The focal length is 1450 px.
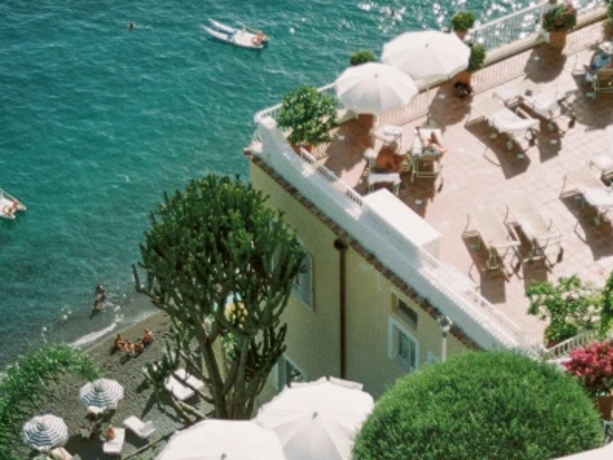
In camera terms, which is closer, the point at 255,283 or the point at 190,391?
the point at 255,283

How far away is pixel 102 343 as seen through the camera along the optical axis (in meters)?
48.1

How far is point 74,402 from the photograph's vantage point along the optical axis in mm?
46143

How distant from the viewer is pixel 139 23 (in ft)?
197

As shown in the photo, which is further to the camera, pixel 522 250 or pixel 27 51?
pixel 27 51

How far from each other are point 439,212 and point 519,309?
11.3ft

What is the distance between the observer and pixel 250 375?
34004 millimetres

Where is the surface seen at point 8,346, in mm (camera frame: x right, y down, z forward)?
(-9822, 3833, 48602)

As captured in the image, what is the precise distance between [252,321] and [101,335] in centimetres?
1733

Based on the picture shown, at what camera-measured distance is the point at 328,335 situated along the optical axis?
112ft

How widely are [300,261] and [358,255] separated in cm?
201

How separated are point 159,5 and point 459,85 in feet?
94.8

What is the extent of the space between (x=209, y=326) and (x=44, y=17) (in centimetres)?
2790

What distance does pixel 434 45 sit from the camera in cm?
3361

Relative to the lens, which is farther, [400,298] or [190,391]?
[190,391]

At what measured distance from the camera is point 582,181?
3146 centimetres

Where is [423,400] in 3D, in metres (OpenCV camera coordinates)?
(1.93, 2.80, 23.87)

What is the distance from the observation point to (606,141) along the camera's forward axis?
32294 millimetres

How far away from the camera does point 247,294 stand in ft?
104

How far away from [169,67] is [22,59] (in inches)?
236

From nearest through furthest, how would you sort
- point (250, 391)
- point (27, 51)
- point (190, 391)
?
point (250, 391), point (190, 391), point (27, 51)

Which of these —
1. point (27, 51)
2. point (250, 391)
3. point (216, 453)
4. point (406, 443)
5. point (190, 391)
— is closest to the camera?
point (406, 443)

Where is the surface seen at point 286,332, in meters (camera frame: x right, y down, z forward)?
(-0.48, 2.48, 35.27)
